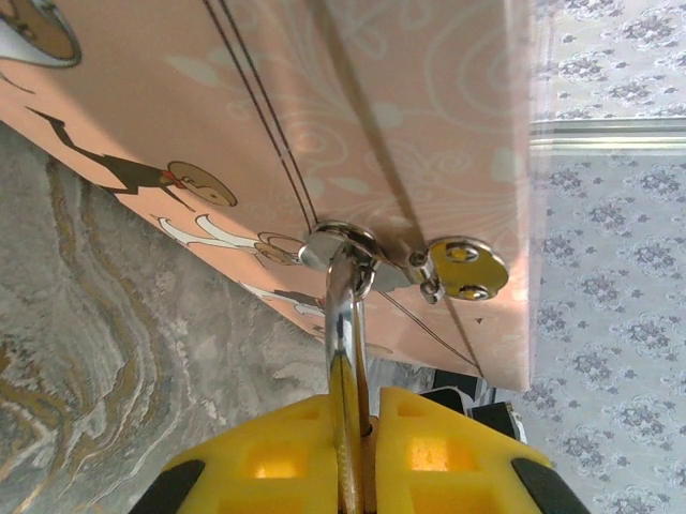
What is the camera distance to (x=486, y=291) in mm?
73

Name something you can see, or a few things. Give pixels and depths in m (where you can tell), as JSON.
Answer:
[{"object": "shiny chromed hasp", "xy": [465, 269], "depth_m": 0.067}, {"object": "mirror-bright polished silvery shackle", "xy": [343, 312]}, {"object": "pink tin", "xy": [407, 118], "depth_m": 0.044}]

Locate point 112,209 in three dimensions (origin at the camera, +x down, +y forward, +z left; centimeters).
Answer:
(-1.2, 9.9, 5.6)

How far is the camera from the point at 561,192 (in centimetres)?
68.4

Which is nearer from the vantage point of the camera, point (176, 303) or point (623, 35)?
point (176, 303)

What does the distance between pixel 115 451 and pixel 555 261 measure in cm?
67.7

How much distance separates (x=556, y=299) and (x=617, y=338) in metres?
0.096

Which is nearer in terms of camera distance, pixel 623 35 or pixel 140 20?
pixel 140 20

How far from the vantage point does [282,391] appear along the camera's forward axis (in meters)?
0.175

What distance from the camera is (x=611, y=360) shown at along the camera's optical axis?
0.594m

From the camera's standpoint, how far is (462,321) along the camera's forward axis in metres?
0.101

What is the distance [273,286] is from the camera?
0.121m

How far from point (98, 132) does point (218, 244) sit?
0.126 ft

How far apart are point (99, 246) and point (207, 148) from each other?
0.055 metres

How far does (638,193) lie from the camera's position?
25.06 inches

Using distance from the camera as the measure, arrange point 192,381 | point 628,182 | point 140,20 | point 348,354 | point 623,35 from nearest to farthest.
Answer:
1. point 140,20
2. point 348,354
3. point 192,381
4. point 623,35
5. point 628,182

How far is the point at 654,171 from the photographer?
63.5cm

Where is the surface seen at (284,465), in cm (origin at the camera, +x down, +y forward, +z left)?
(3.4, 6.9, 1.0)
